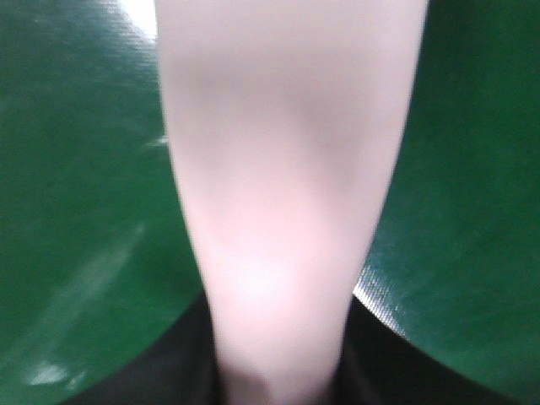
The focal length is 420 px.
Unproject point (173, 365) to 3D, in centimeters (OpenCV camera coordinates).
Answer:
(-1.7, 3.1, 7.3)

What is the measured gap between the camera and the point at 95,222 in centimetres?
14.3

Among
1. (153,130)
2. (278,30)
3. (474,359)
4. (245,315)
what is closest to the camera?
(278,30)

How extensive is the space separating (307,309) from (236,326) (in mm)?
16

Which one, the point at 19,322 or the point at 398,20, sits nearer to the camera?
the point at 398,20

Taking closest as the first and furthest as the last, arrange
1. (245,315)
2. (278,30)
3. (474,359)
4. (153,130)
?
(278,30) < (245,315) < (153,130) < (474,359)

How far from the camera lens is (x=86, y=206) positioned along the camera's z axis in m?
0.141

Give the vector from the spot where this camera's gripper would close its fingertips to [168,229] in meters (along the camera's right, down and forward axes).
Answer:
(-0.035, -0.016, 0.023)

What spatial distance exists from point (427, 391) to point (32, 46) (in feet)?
0.428

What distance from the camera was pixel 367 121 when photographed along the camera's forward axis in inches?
2.88

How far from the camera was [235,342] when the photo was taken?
79 mm

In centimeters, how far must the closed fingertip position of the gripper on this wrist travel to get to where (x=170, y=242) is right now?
4.4

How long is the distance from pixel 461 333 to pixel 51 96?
160mm

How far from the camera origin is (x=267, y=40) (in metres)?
0.062

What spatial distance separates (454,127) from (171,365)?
0.101 m

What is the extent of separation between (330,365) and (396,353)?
13 mm

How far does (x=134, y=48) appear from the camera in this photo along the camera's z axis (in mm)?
119

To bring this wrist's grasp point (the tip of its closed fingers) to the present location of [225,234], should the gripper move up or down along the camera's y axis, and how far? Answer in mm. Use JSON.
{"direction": "up", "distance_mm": 22}

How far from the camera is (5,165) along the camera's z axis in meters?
0.136

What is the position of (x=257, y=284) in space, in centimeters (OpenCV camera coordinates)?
(-0.3, 2.0, 8.6)

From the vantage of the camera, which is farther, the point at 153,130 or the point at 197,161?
the point at 153,130

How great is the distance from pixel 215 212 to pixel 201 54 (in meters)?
0.027

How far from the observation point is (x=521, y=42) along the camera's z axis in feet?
0.380

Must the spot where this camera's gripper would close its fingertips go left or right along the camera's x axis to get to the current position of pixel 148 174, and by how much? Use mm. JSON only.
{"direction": "left", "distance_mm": 40}

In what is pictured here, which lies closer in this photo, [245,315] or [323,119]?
[323,119]

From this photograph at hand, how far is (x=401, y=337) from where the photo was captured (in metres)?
0.083

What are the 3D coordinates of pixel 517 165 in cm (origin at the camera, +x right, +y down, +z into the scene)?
(7.6, -0.7, 13.0)
